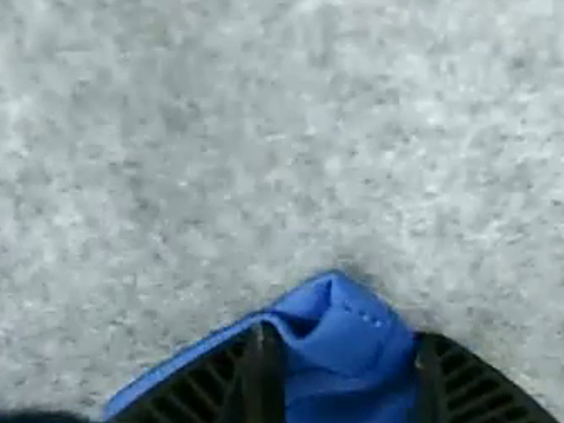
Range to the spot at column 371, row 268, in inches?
Roughly 5.4 inches from the viewpoint.
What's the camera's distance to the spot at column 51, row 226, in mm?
Its depth is about 145 millimeters.
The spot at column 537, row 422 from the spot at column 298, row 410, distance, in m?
About 0.051 meters.
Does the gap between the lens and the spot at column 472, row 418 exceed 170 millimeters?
no
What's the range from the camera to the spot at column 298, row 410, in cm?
The depth is 13.9 centimeters.
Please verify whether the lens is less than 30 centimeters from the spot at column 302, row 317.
yes
